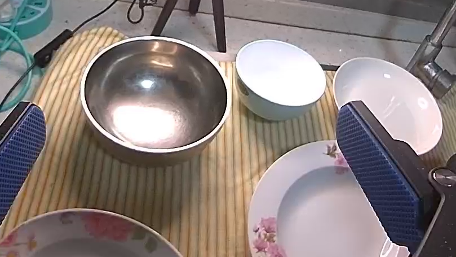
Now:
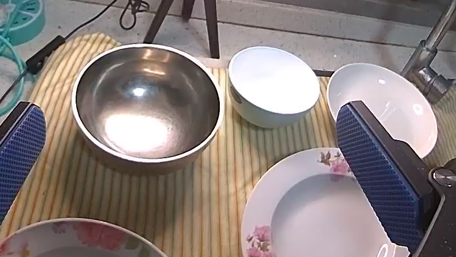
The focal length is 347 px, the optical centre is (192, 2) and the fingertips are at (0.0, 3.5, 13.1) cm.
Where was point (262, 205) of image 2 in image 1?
[268, 197]
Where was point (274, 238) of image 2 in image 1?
[280, 230]
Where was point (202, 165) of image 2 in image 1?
[209, 156]
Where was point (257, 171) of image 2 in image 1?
[264, 163]
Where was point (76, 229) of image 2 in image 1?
[84, 220]
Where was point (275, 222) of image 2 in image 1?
[281, 213]
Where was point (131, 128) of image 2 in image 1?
[138, 119]
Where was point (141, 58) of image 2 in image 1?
[149, 50]
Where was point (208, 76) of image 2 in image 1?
[215, 68]
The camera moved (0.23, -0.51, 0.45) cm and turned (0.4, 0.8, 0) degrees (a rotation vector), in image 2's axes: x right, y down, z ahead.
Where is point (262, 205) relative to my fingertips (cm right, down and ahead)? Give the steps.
Same point in image 1: (268, 197)
Lens distortion: too large to triangulate
Estimated depth ≈ 28.3 cm
Right of the camera ≈ 6.7 cm
Down from the camera ≈ 19.1 cm
From the fingertips = (right, down, depth) - fingertips = (6.7, 19.1, 28.3) - (0.0, 3.5, 13.1) = (6.7, 15.6, 15.2) cm
Would closing now pinch that exact spot? no
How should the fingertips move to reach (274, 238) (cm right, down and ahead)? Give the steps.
Same point in image 1: (280, 230)
Lens distortion: too large to triangulate
Estimated depth ≈ 26.4 cm
Right of the camera ≈ 7.7 cm
Down from the camera ≈ 22.0 cm
From the fingertips = (right, down, depth) - fingertips = (7.7, 22.0, 26.4) - (0.0, 3.5, 13.1) = (7.7, 18.5, 13.3) cm
Would closing now pinch that exact spot? no
